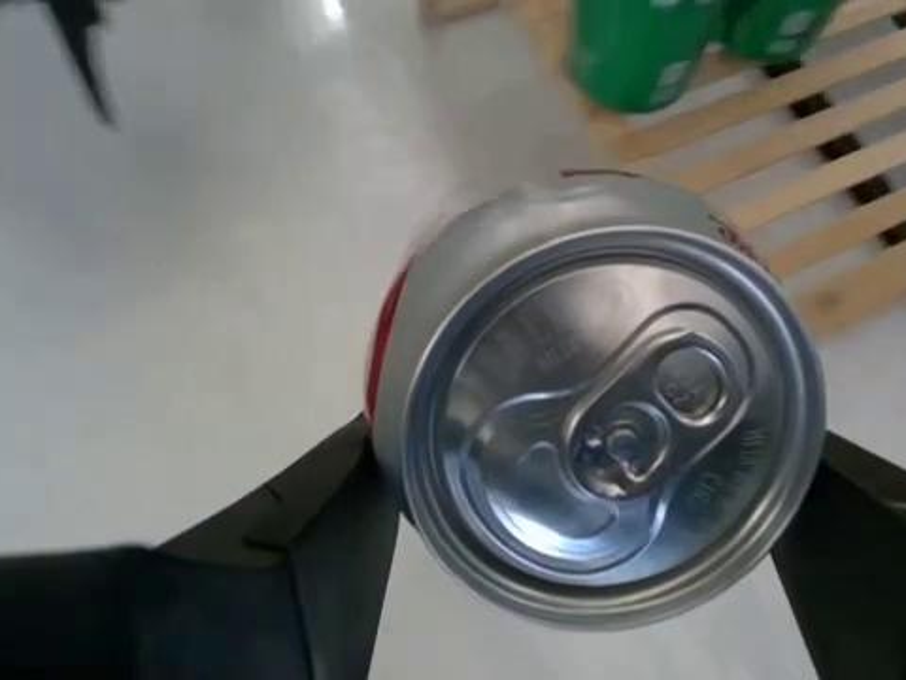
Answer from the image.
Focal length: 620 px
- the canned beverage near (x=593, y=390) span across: 5.6 cm.
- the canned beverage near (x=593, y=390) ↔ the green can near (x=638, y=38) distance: 22.1 cm.
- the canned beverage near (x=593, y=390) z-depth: 8.0 cm.
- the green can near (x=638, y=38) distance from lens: 25.3 cm.
